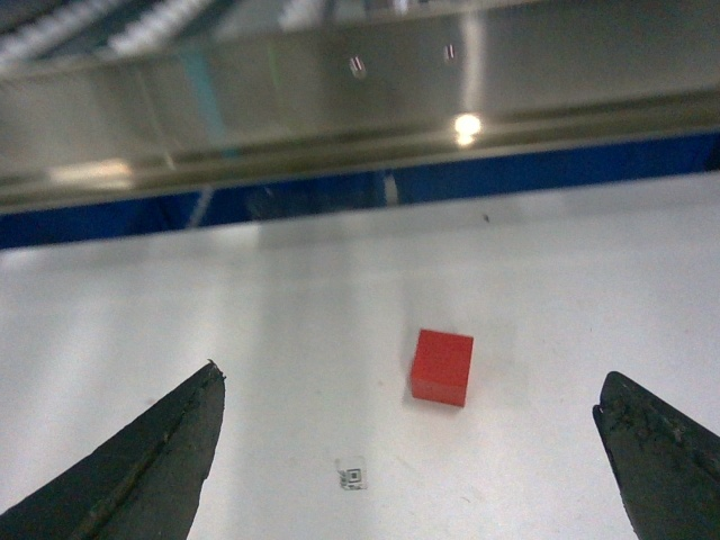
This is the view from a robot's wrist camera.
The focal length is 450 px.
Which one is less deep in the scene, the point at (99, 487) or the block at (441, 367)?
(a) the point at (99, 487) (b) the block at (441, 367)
a
